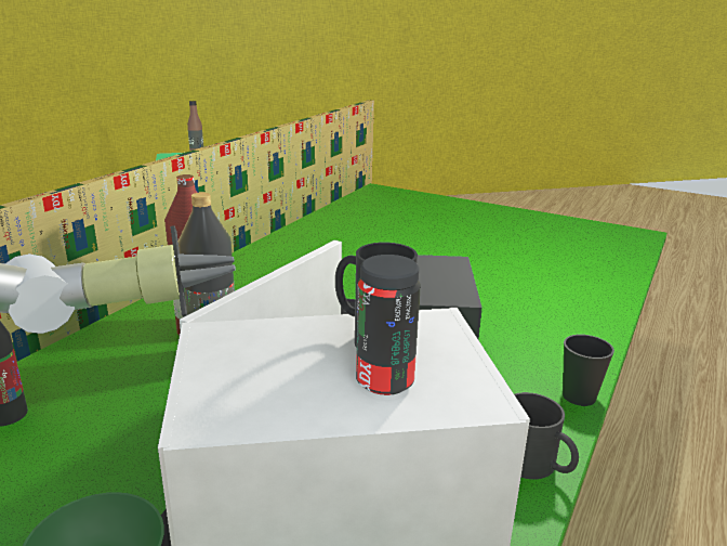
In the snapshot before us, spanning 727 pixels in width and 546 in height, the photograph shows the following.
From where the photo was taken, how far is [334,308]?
3.509 feet

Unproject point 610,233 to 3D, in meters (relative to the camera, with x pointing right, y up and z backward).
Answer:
(0.689, 0.110, -1.807)

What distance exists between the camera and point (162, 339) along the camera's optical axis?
121.2 centimetres

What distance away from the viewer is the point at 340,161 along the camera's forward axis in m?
2.010

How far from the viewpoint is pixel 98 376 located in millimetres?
1091

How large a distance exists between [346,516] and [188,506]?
0.503ft

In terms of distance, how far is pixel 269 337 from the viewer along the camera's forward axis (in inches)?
29.45

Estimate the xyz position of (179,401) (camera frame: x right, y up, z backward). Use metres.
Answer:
(-0.184, -0.128, -0.627)

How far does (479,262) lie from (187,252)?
0.809 meters

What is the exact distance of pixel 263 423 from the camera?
1.970ft

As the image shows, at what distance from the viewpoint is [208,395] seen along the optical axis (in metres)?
0.637

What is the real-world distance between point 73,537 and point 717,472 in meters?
1.874

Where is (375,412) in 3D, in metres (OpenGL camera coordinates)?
(0.012, -0.136, -0.621)

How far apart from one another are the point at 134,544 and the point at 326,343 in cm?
33.7

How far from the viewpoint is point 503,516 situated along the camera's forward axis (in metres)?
0.661

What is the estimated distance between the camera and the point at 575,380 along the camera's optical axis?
3.402 ft

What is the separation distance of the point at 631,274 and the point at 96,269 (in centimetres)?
121.9
